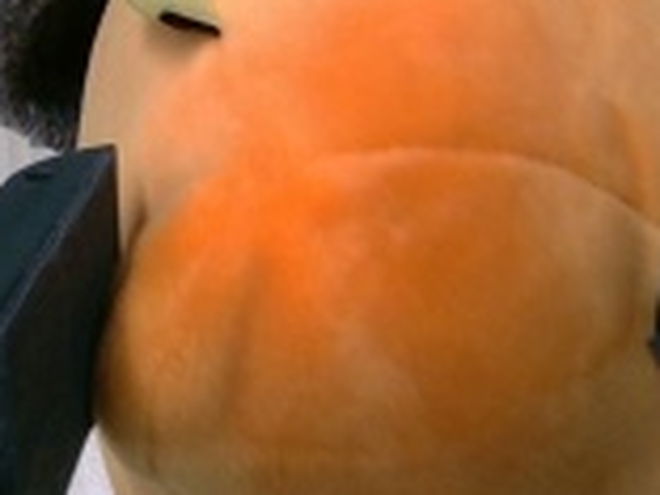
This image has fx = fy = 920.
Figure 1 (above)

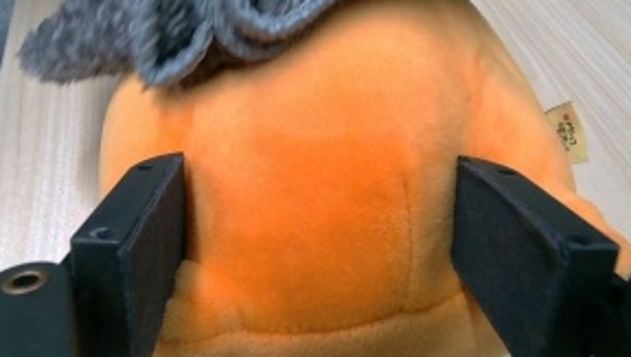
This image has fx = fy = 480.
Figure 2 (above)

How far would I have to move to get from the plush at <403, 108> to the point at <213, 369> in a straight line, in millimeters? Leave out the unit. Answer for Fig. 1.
30
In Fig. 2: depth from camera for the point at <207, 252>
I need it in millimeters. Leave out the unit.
91
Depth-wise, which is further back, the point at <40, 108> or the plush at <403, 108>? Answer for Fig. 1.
point at <40, 108>
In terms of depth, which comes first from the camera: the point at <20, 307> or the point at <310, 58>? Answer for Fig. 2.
point at <20, 307>
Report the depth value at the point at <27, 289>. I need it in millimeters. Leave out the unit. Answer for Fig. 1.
71
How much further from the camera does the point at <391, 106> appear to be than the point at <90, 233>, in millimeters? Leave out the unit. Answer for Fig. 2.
25
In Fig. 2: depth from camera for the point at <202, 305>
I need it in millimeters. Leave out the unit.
86
